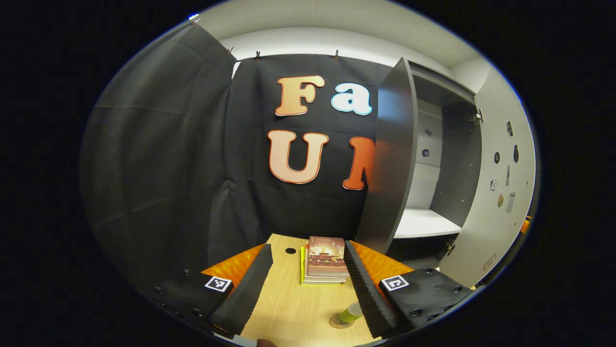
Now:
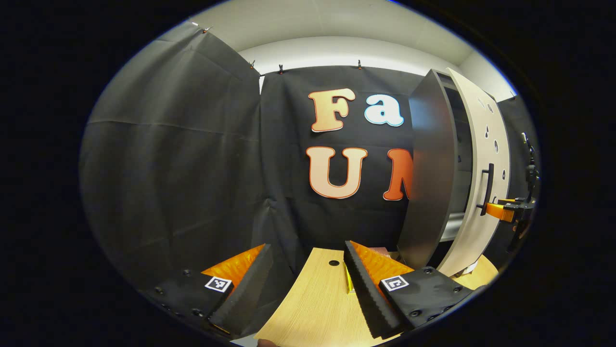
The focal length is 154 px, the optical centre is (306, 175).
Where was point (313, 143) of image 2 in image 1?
[275, 127]
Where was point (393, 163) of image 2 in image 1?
[355, 151]
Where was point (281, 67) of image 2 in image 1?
[258, 54]
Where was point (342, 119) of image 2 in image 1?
[307, 104]
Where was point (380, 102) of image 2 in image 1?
[349, 90]
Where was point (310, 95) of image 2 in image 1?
[279, 80]
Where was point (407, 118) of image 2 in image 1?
[375, 107]
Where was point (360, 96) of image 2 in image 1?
[330, 84]
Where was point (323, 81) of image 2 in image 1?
[295, 67]
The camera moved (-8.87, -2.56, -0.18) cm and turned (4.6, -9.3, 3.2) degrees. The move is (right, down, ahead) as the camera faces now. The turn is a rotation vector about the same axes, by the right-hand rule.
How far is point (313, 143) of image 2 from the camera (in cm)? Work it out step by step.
Same point in image 1: (275, 127)
Lens distortion: too large to triangulate
Estimated depth ≈ 83.2 cm
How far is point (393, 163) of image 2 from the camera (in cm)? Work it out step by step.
Same point in image 1: (355, 151)
Lens distortion: too large to triangulate
Estimated depth ≈ 70.3 cm
